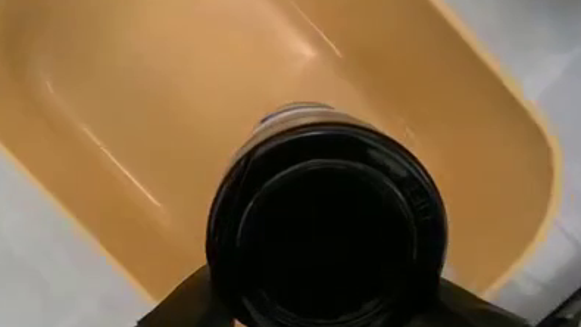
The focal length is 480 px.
Q: What's the z-distance of the point at (x=528, y=313) from the camera?
A: 22.8cm
Q: What's the z-distance of the dark-lidded spice jar at (x=324, y=237) from the camera?
A: 8.2cm
Q: What's the z-distance of the point at (x=87, y=258) from the camera?
A: 22.4cm
Q: What's the z-distance of the point at (x=522, y=78) from the camera?
A: 22.3cm
